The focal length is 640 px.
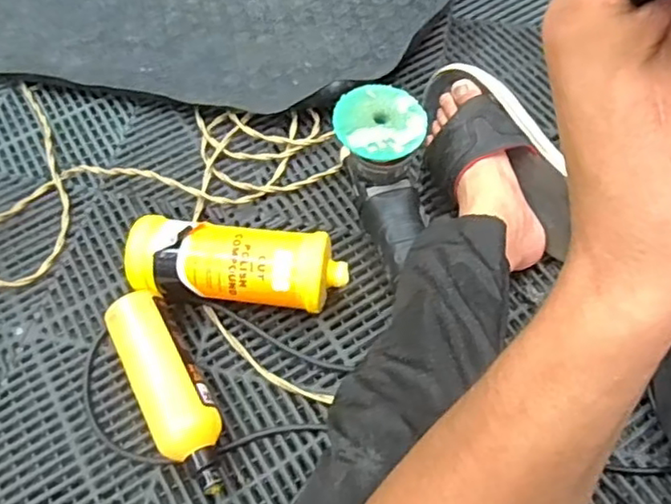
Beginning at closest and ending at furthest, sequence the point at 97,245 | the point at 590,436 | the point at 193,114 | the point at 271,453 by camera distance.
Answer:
the point at 590,436 < the point at 271,453 < the point at 97,245 < the point at 193,114

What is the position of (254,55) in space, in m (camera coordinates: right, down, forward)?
(-0.113, -0.273, 0.885)

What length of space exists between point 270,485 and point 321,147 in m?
0.42

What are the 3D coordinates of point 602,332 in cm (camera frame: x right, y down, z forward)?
(7.9, 2.4, 18.8)

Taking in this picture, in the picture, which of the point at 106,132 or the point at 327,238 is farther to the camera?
the point at 106,132

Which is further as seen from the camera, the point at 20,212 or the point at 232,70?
the point at 232,70

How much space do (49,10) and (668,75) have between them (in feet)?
3.31

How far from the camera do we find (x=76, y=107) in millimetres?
866

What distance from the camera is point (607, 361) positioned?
192mm

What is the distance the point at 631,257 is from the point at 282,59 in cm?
76.3

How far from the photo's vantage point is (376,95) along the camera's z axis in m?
0.67

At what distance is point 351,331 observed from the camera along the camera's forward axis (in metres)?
0.69

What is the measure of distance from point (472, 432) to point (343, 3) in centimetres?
84.1

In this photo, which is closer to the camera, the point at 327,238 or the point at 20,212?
the point at 327,238

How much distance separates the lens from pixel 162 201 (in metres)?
0.79

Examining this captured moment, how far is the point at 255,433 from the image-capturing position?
2.102 ft

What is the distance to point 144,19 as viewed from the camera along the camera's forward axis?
0.95 m

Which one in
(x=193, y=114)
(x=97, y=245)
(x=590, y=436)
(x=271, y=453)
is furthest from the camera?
(x=193, y=114)

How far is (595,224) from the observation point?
184 mm

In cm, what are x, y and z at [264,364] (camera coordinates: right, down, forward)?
(-7.5, 11.9, 67.4)

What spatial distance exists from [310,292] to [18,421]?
33.6 centimetres

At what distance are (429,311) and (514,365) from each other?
1.066 ft

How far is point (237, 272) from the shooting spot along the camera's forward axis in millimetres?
649
